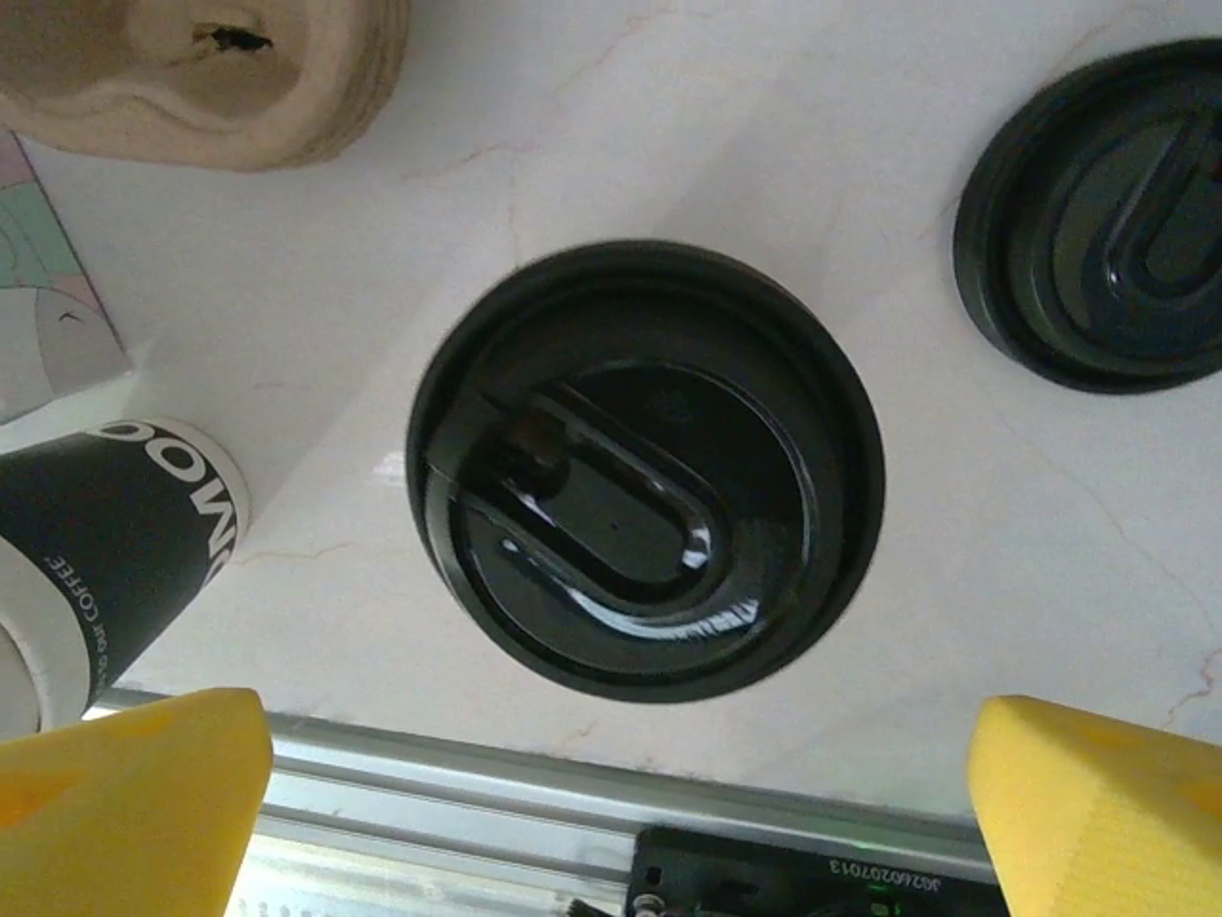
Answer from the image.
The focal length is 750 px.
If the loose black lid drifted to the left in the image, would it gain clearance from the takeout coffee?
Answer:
no
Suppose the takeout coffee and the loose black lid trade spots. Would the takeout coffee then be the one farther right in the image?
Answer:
yes
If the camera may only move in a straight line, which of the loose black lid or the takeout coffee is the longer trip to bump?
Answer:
the loose black lid
